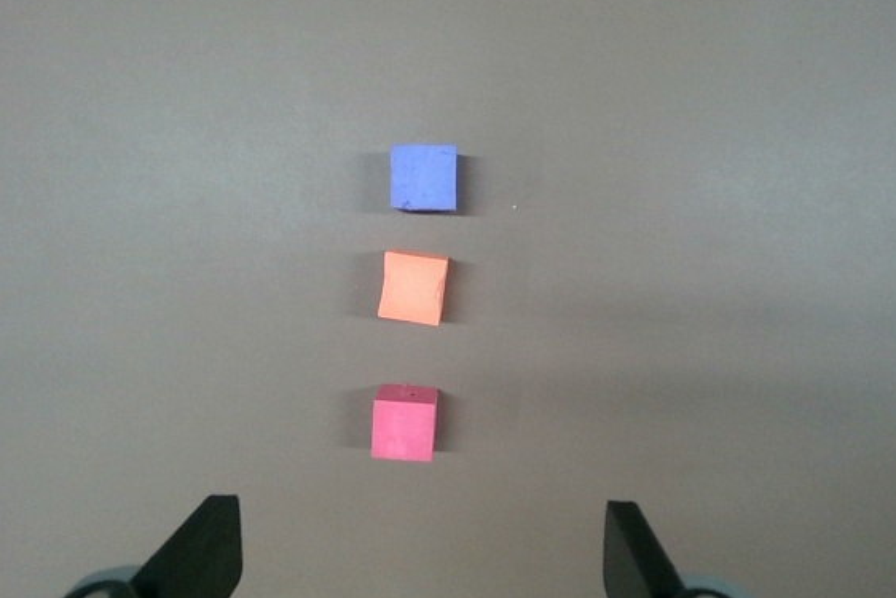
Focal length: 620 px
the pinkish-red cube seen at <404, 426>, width 2.5 inches
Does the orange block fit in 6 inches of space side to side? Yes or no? yes
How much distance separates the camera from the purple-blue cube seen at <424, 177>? 22.7 inches
